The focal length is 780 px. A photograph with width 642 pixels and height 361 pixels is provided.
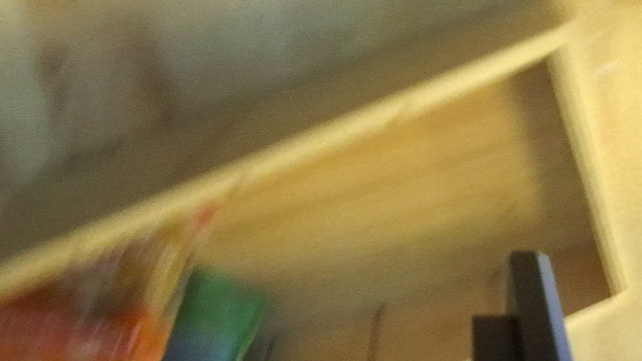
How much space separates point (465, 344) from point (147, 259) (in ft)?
0.457

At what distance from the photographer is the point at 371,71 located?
1.053 ft

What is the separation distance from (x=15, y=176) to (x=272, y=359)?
152 millimetres

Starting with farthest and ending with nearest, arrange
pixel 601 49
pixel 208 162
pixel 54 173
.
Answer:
1. pixel 54 173
2. pixel 601 49
3. pixel 208 162

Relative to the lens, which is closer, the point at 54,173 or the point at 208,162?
the point at 208,162

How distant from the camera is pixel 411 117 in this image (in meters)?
0.350

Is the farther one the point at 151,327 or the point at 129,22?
the point at 129,22

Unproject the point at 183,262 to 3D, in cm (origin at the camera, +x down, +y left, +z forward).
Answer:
(3.6, 5.7, 34.6)

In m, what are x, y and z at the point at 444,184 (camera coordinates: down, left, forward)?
(0.002, -0.058, 0.362)

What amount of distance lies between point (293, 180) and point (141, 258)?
3.19 inches

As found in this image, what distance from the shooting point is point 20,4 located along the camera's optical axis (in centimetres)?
36.5

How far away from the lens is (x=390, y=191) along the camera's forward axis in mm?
368

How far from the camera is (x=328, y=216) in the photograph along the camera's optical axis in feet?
1.243

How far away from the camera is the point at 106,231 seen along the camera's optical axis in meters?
0.291

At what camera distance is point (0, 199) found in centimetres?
41.2

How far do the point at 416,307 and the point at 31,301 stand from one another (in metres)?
0.169

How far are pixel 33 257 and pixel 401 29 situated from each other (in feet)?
0.562

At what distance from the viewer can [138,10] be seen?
14.07 inches

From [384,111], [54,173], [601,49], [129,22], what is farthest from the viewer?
[54,173]

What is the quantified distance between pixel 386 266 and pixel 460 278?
38mm

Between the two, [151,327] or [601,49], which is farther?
[601,49]

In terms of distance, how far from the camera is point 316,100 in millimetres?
316

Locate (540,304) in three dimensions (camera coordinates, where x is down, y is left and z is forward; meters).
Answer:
(0.020, -0.035, 0.122)
